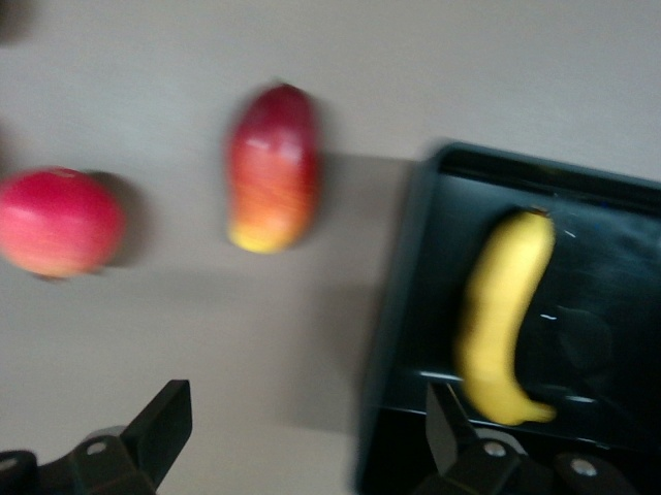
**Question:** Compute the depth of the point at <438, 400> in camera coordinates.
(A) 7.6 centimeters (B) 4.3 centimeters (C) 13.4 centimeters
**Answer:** C

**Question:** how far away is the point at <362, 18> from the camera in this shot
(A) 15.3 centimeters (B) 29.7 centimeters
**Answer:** B

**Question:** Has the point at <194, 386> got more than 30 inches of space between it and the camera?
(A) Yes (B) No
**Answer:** B

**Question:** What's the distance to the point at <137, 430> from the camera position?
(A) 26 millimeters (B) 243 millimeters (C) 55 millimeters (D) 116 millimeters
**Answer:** D

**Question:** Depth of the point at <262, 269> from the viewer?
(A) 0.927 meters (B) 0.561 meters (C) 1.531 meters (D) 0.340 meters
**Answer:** D

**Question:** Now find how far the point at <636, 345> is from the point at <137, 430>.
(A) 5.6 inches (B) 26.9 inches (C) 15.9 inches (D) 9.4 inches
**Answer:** C

